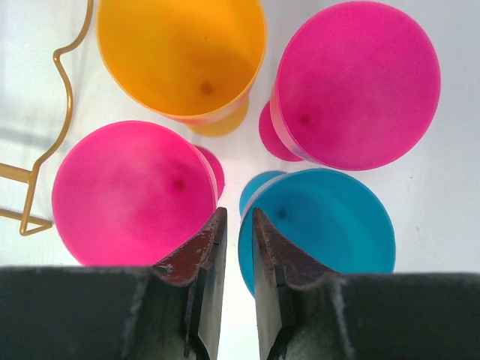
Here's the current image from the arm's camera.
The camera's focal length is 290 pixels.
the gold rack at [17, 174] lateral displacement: left: 20cm
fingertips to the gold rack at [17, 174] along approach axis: 9cm
